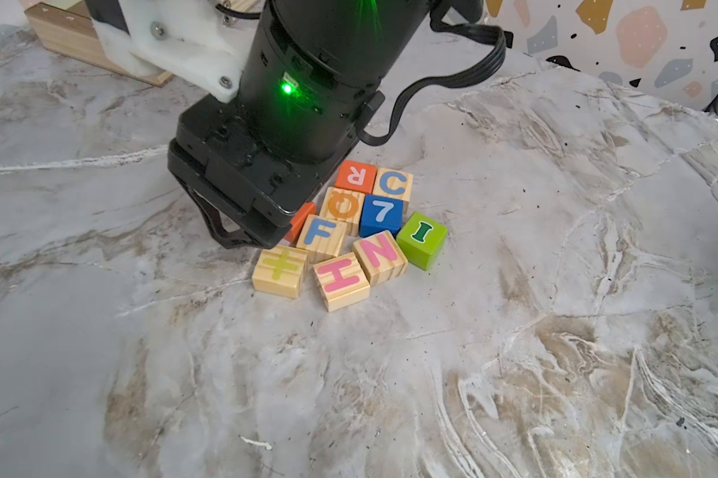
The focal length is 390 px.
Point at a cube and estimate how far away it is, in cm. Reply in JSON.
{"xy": [280, 268], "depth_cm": 25.7}
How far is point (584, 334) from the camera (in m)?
0.28
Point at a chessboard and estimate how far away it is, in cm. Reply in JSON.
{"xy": [61, 22], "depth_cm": 34.2}
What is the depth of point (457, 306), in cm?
27.8
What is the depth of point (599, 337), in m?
0.28
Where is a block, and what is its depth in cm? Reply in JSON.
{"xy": [423, 234], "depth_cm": 28.1}
